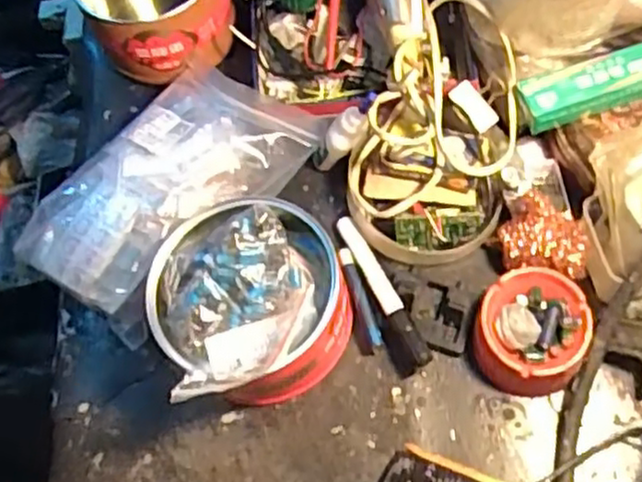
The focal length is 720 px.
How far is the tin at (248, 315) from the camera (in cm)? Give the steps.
Endpoints: (144, 302), (352, 302)
Actual size: about 15.0 cm
Size in pixels = 352 - 144 = 208 px
Depth = focal length * actual size / size in pixels = 720 * 15.0 / 208 = 51.9 cm
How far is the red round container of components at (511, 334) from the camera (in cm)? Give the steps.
Endpoints: (532, 267), (532, 397)
Actual size: about 9.6 cm
Size in pixels = 397 - 267 = 130 px
Depth = focal length * actual size / size in pixels = 720 * 9.6 / 130 = 53.2 cm
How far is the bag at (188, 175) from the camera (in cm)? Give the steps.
Endpoints: (63, 289), (274, 99)
Actual size: about 23.2 cm
Size in pixels = sqrt((274 - 63)^2 + (289 - 99)^2) = 284 px
Depth = focal length * actual size / size in pixels = 720 * 23.2 / 284 = 58.8 cm
